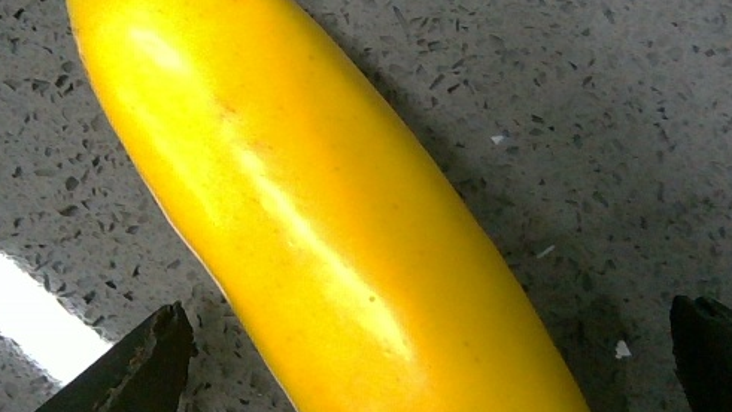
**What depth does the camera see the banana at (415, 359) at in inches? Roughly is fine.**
3

